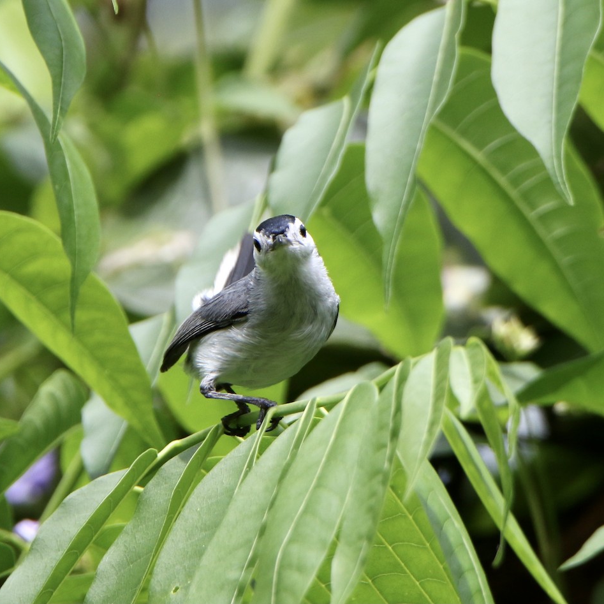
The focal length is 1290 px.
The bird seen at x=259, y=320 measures 0.035 m across.
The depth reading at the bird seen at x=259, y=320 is 0.356 m.
